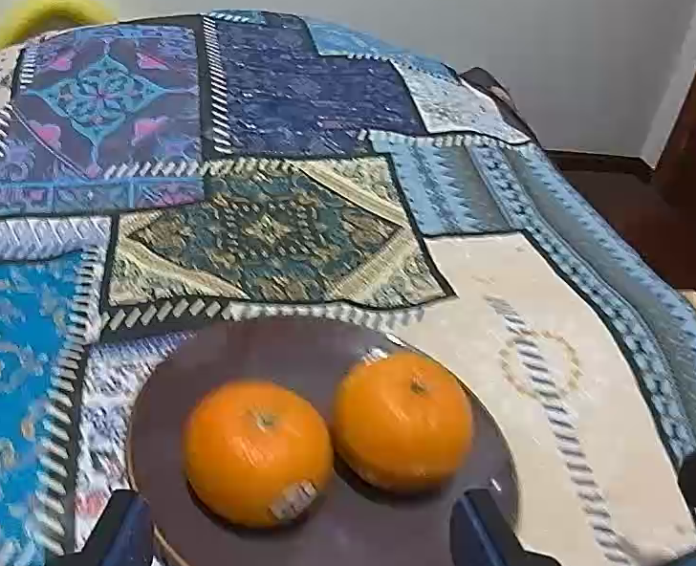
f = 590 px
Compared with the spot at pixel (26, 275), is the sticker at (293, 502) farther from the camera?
no
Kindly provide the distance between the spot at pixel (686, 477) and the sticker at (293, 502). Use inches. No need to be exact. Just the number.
6
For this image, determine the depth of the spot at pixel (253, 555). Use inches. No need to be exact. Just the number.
9
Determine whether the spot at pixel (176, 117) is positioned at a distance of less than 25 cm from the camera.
no
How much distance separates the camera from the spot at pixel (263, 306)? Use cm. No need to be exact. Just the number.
37
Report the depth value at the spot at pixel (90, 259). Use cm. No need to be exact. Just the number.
39
